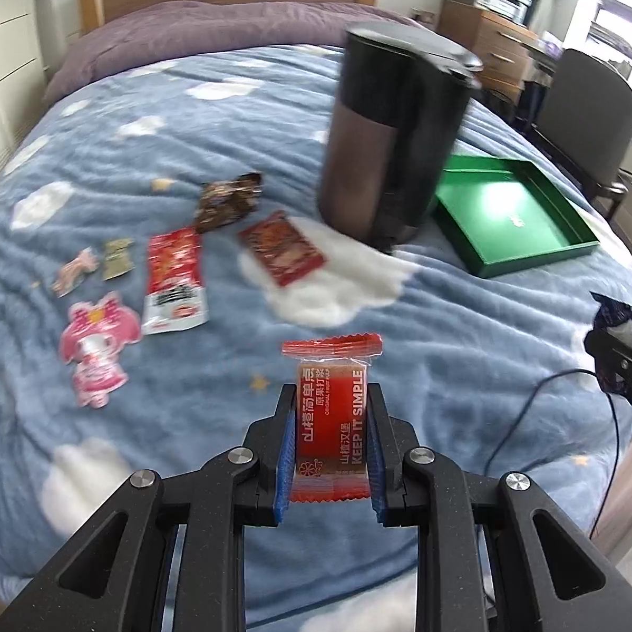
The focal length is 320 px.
Which is farther away in this picture, the pink cartoon packet @ (97, 348) or the brown crumpled wrapper?
the brown crumpled wrapper
Who's closer to the camera, the blue cloud blanket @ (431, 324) or the red hawthorn fruit bar?
the red hawthorn fruit bar
Now find how far the red square sachet @ (283, 246) is from the long red-and-white packet @ (175, 282). Answer in inches.
4.8 in
How wide is the red square sachet from the gripper's point of view? Answer in inches.
2.2 in
